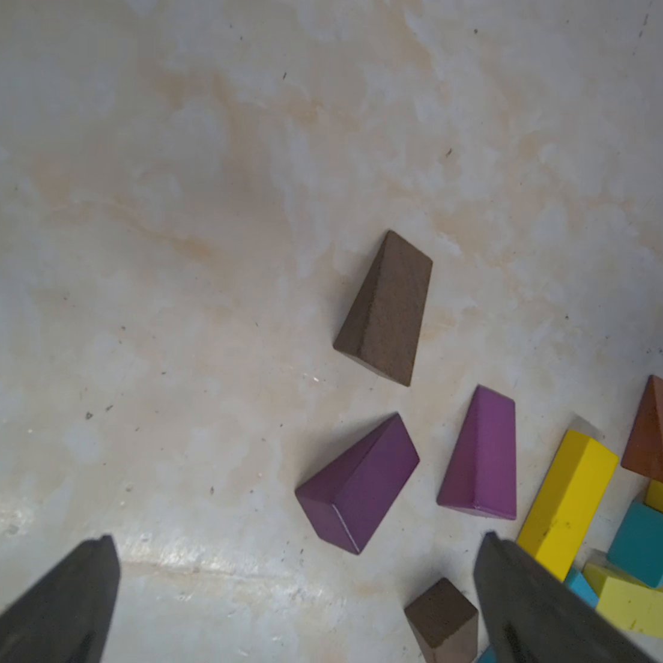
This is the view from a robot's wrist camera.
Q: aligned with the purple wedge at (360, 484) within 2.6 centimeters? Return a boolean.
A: False
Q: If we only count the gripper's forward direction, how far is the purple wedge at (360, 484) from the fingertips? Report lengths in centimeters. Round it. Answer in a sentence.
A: In the pointing direction, the distance still to close between the jaws and the purple wedge at (360, 484) is 7 centimeters.
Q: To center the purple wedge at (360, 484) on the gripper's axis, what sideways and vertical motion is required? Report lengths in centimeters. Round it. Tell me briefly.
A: Move 3 centimeters to the right and 5 centimeters down.
